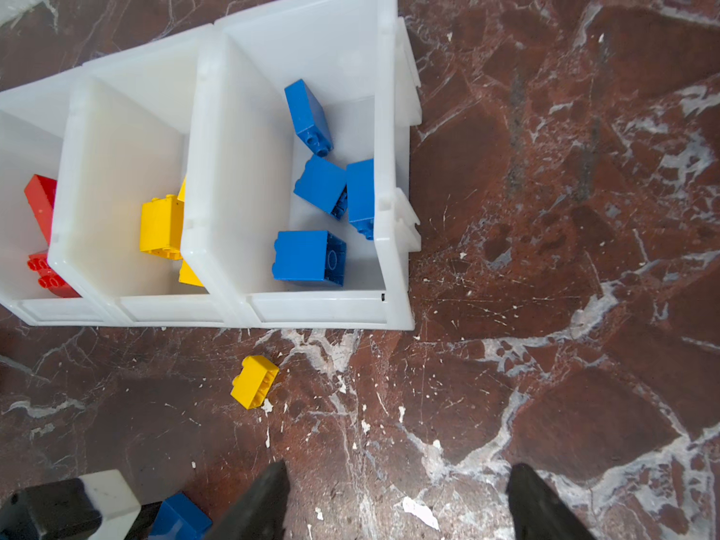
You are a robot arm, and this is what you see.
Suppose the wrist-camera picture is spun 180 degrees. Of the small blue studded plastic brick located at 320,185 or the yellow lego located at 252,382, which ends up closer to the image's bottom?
the small blue studded plastic brick
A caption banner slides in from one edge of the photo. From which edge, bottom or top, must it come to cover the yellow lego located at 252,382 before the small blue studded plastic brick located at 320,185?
bottom
